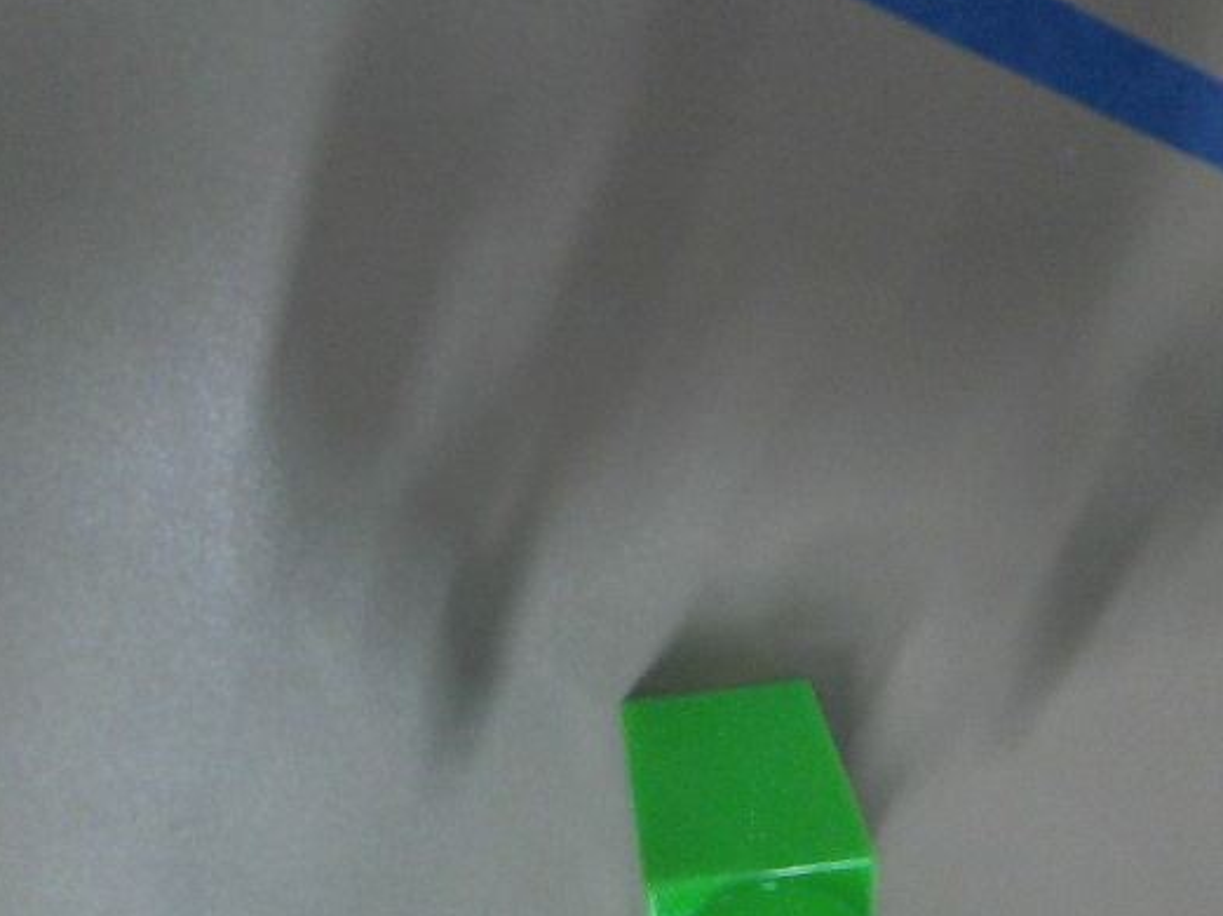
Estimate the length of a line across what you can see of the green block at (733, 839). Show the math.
True span ≈ 3.1 cm
Edge pixels: (641, 850), (863, 824)
Apparent span = sqrt((863 - 641)^2 + (850 - 824)^2) = 224 px
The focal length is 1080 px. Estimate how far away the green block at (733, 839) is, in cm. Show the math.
Distance = focal length * true span / apparent span = 1080 * 3.1 / 224 = 14.9 cm
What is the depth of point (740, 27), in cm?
13.6
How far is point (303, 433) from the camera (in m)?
0.153
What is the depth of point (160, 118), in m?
0.134
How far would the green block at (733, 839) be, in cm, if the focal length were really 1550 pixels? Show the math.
Distance = focal length * true span / apparent span = 1550 * 3.1 / 224 = 21.5 cm
